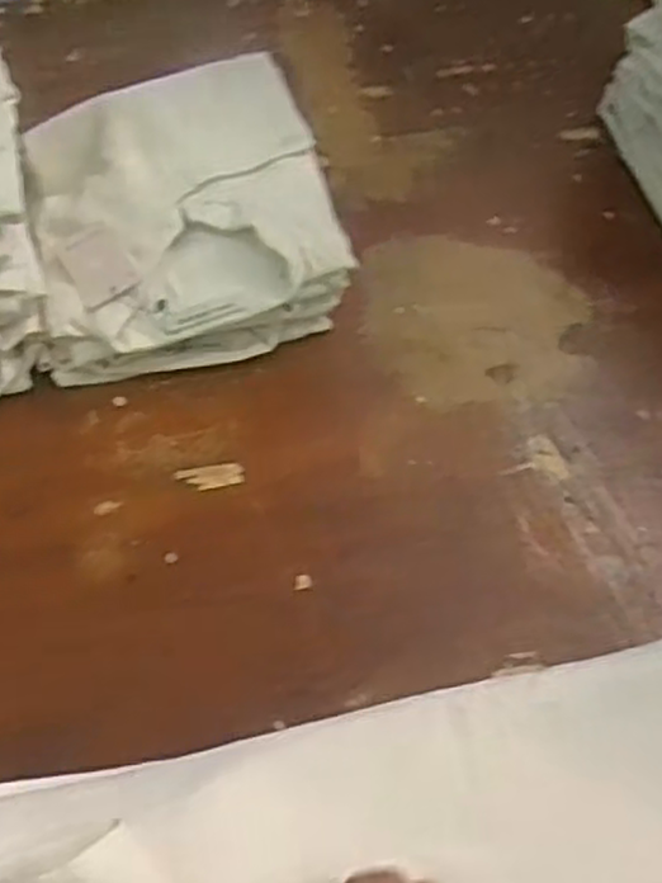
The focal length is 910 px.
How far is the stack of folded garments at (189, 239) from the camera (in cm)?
83.5
